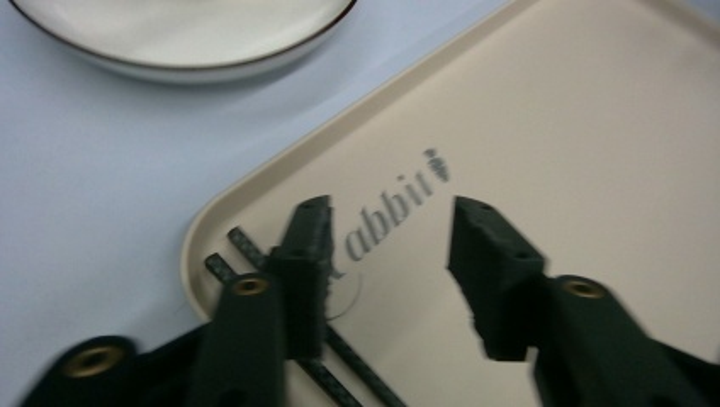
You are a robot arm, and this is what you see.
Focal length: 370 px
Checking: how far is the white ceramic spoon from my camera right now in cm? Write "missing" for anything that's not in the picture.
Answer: missing
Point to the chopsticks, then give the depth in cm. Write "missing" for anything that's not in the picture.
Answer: (255, 255), 15 cm
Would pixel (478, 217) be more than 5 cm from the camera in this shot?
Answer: Yes
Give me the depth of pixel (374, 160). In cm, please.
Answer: 19 cm
